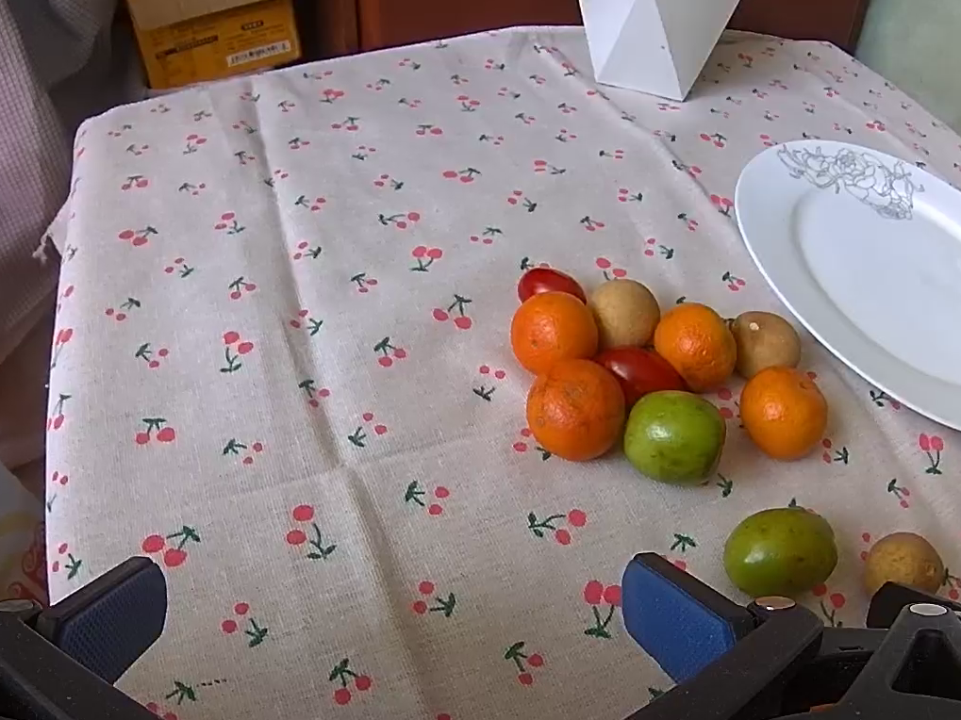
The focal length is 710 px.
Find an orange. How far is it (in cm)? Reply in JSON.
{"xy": [574, 407], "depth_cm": 20.5}
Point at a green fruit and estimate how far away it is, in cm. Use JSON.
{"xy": [674, 433], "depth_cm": 19.6}
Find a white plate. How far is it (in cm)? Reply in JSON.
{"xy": [920, 292], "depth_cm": 26.3}
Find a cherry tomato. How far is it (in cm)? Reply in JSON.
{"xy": [642, 373], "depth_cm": 22.2}
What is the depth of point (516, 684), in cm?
17.5
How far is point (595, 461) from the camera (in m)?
0.218
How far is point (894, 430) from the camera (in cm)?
22.2
